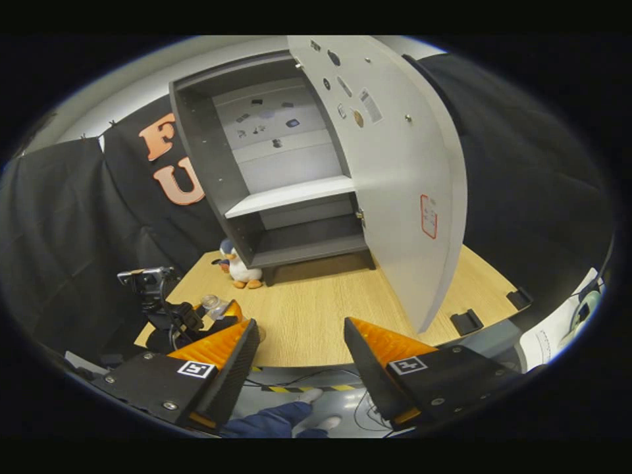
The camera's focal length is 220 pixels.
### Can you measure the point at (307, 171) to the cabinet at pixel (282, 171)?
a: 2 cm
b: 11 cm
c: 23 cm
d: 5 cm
b: 11 cm

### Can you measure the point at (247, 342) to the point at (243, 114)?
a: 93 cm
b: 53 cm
a: 93 cm

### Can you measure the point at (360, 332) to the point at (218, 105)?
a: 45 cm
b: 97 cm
b: 97 cm

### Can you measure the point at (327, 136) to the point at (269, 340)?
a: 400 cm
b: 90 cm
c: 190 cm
b: 90 cm

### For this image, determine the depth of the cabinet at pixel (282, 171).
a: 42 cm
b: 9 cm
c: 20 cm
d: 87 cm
d: 87 cm

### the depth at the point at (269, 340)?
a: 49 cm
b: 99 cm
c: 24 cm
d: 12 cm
a: 49 cm

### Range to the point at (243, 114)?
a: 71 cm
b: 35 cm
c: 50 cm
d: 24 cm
a: 71 cm

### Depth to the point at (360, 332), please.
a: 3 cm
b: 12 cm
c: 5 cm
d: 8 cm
b: 12 cm

